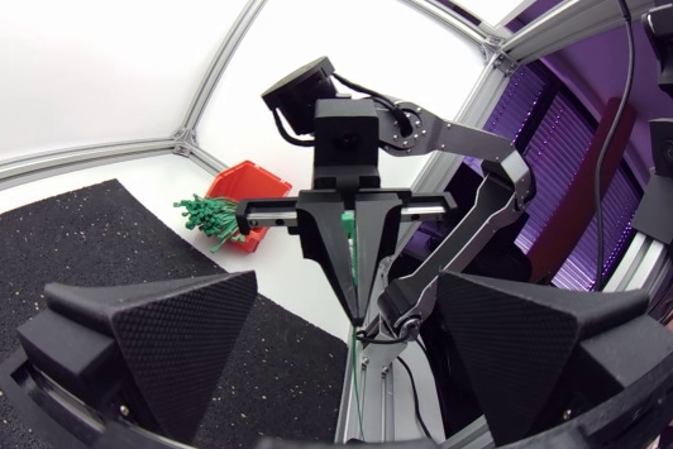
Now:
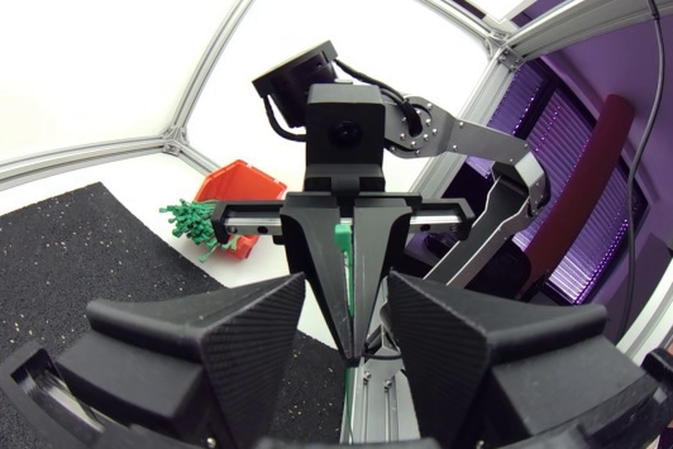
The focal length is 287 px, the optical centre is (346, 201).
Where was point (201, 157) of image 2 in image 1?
[211, 158]
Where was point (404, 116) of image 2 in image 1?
[395, 120]
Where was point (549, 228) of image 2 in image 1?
[551, 231]
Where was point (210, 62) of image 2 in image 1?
[219, 68]
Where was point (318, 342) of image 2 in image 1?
[319, 329]
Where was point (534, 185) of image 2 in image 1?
[520, 181]
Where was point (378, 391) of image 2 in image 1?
[376, 376]
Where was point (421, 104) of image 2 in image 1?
[411, 108]
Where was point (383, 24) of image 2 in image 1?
[384, 32]
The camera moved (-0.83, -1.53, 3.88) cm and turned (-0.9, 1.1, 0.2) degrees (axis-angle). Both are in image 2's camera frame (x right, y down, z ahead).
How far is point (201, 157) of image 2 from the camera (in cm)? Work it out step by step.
Match in image 1: (211, 158)
Lens distortion: too large to triangulate
Depth by eye: about 77.4 cm
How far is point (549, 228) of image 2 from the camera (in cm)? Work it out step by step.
Match in image 1: (551, 231)
Lens distortion: too large to triangulate
Depth by eye: about 190.7 cm
